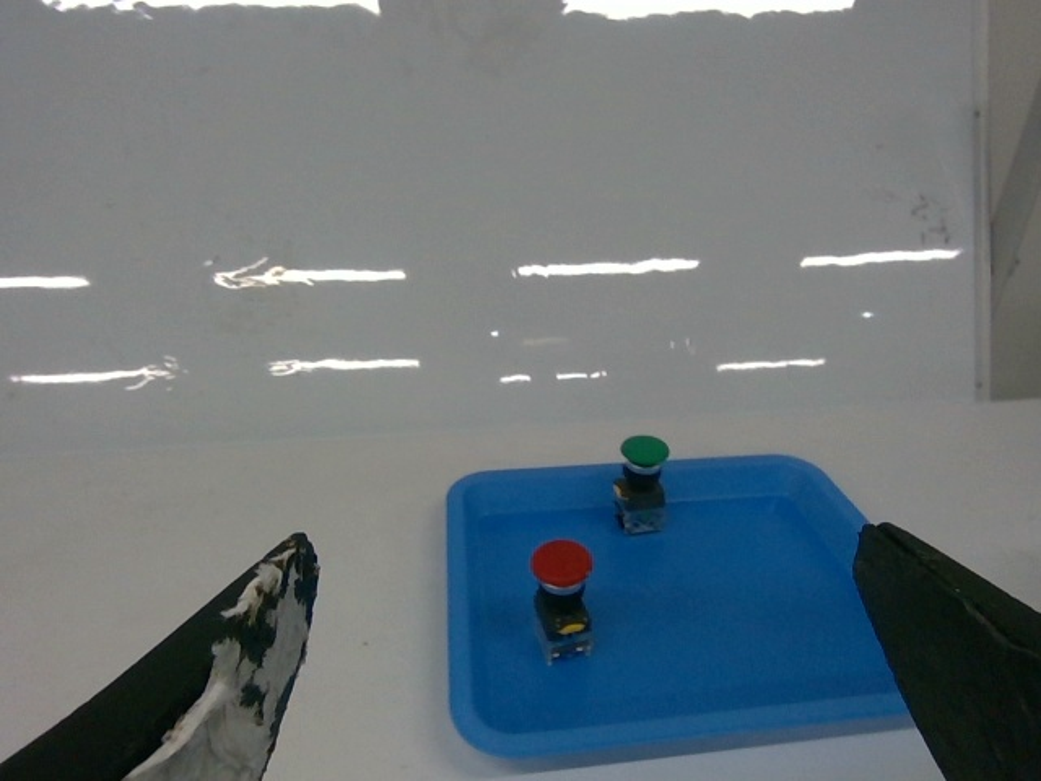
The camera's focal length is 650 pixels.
The true width of the round red-capped push button seen at (x=561, y=562) is 0.038 m.
The round red-capped push button seen at (x=561, y=562) and the green-capped button seen at (x=644, y=451) are 0.146 m apart.
